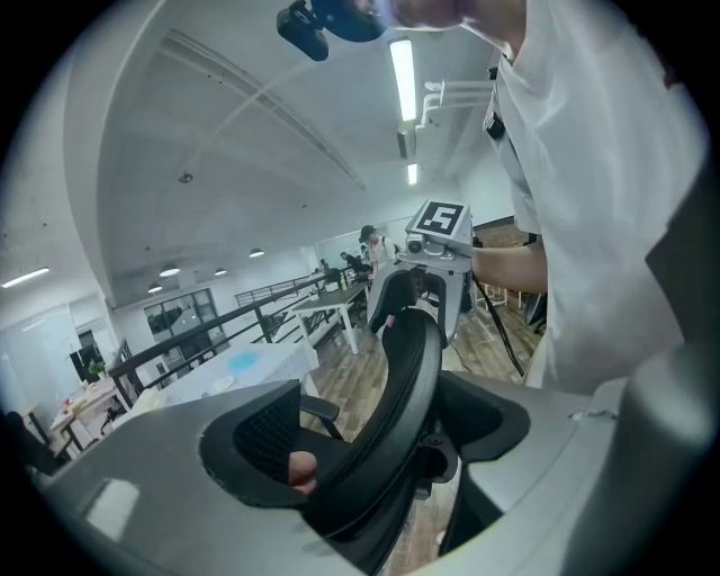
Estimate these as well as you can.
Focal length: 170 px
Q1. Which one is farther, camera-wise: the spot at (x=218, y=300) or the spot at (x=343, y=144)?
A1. The spot at (x=218, y=300), I'd say.

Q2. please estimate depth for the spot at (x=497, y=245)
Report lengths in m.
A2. That's 3.20 m.

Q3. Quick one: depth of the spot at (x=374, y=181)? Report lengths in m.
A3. 4.86 m, roughly.

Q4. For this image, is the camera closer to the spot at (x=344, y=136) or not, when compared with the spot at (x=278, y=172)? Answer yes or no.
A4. Yes

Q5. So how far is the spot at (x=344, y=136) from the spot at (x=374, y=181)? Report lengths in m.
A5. Roughly 2.42 m.

